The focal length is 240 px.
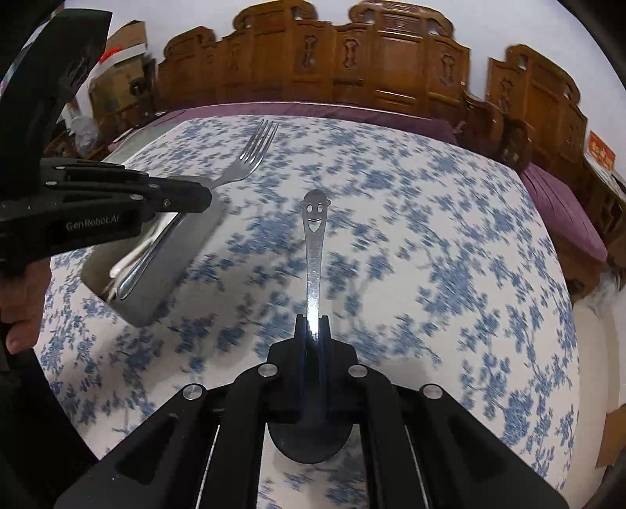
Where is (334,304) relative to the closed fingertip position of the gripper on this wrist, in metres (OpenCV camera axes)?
(0.021, 0.003, 0.104)

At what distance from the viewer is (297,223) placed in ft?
1.003

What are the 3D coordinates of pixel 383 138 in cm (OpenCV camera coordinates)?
(16.5, -28.9, 48.1)

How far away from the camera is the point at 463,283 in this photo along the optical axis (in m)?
0.241

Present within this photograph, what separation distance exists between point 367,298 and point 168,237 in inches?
8.68

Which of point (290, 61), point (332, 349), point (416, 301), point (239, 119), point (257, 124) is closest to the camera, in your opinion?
point (332, 349)

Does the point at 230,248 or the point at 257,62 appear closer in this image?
the point at 230,248

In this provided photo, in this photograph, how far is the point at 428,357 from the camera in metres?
0.194

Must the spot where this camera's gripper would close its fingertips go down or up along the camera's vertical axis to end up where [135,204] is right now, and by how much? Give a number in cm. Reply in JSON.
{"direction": "up", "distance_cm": 6.3}

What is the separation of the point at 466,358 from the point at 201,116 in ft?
4.853

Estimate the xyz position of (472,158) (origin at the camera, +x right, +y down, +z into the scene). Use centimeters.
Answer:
(38.8, -25.6, 44.7)

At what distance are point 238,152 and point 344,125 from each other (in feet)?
0.894

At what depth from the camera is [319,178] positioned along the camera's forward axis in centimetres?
37.0

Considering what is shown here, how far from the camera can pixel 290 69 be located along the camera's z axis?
98.4cm

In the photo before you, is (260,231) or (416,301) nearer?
(416,301)

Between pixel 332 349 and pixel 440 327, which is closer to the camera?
pixel 332 349

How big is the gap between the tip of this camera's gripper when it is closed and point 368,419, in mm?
76

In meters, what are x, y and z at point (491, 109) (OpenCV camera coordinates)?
(0.516, -0.443, 0.434)

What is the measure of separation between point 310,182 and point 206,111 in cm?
125.4

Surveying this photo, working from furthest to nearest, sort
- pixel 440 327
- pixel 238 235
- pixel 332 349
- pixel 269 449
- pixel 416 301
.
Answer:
pixel 238 235 > pixel 416 301 > pixel 440 327 > pixel 269 449 > pixel 332 349

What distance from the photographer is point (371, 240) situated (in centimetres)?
28.4

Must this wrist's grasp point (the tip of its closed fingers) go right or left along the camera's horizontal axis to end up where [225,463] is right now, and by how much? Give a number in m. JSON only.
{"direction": "left", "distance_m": 0.021}

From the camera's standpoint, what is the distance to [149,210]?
0.095m

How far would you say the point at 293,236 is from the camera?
0.957 feet

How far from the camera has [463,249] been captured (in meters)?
0.273

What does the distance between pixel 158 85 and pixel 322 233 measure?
7.070ft

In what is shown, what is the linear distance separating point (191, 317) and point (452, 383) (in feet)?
0.872
